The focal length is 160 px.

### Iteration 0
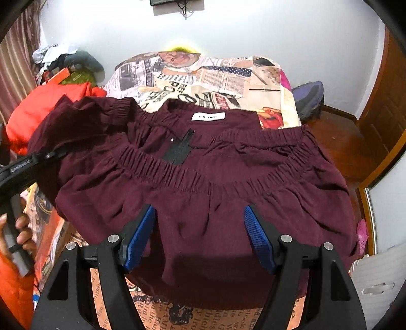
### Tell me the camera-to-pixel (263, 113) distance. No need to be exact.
About 45 centimeters.


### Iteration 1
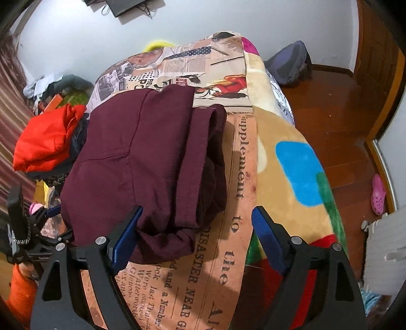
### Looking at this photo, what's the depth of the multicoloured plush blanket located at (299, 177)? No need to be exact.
That's 18 centimeters.

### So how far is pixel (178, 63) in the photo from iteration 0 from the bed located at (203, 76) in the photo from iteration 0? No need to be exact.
Best guess: 15 centimeters.

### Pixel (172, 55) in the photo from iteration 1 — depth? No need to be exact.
About 53 centimeters from the camera.

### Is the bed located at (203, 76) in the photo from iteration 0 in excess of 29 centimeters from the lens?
Yes

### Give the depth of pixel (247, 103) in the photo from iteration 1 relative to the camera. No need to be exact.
Looks like 30 centimeters.

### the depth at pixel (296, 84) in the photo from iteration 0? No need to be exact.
I'd estimate 114 centimeters.

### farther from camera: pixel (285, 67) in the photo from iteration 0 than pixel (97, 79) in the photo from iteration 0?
No

